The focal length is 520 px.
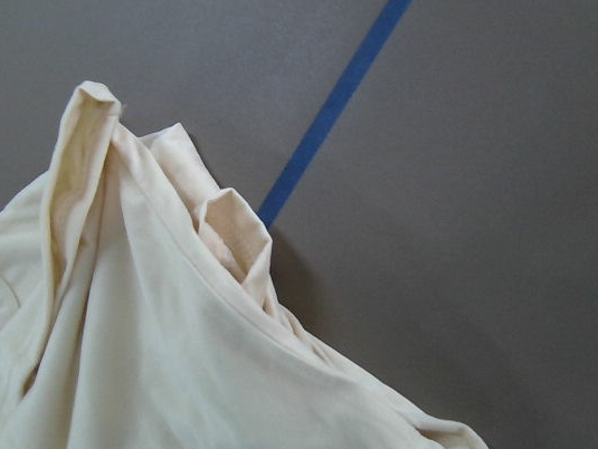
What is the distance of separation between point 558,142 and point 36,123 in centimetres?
28.1

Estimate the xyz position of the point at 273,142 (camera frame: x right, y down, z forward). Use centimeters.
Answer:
(-1.3, -4.0, 25.4)

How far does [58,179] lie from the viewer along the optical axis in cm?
24.5

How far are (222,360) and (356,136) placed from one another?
4.57 inches

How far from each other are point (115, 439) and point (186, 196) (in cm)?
12.0

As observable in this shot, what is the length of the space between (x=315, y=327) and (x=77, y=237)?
0.401ft

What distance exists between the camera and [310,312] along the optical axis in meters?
0.239

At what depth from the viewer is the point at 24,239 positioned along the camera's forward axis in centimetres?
29.9

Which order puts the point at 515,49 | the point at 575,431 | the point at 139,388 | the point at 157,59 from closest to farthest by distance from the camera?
the point at 575,431 → the point at 515,49 → the point at 139,388 → the point at 157,59

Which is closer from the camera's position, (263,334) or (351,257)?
(263,334)

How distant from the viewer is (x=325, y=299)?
0.237 metres

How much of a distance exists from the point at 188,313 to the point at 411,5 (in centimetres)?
17.1

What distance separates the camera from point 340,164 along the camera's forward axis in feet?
0.792

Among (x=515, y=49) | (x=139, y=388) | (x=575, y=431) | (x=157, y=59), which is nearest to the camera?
(x=575, y=431)

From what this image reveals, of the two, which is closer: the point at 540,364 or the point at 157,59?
the point at 540,364

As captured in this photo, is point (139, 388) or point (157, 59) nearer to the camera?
point (139, 388)

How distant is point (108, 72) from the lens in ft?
0.966

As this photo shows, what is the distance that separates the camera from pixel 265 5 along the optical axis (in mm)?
264

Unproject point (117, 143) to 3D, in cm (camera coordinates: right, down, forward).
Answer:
(-8.6, -3.9, 24.8)

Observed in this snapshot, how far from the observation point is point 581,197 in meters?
0.205

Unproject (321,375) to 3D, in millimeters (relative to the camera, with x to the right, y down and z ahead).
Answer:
(9, 60, 204)

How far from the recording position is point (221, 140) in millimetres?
265

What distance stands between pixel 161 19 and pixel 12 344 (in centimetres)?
19.6
